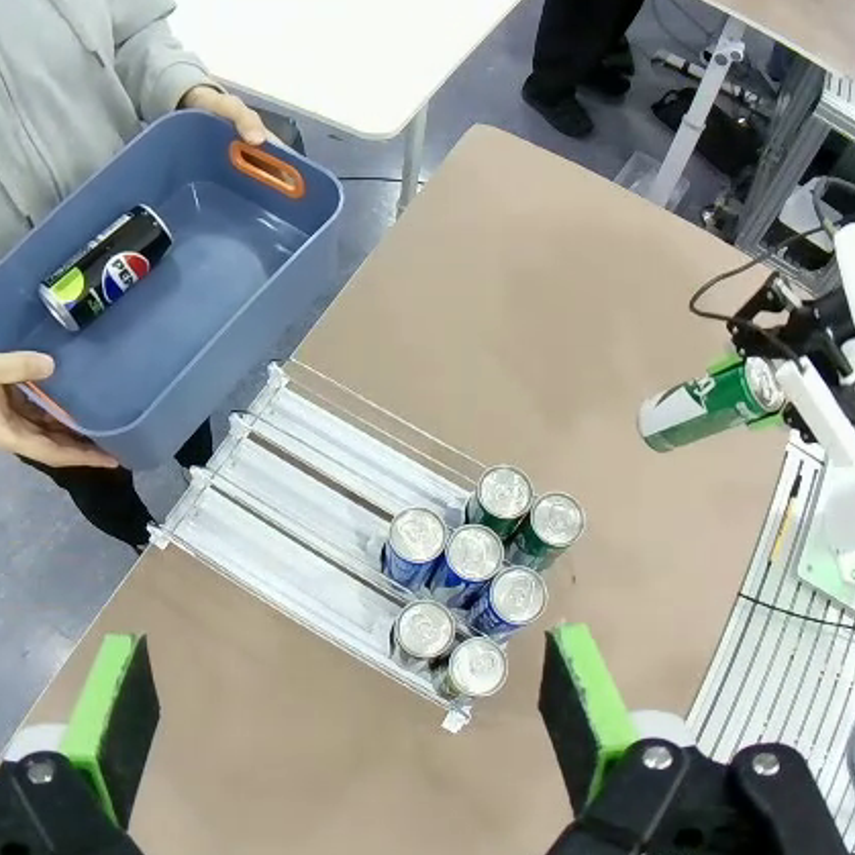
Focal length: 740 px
- the dark can at column 498, row 503 breadth (millimetres): 52
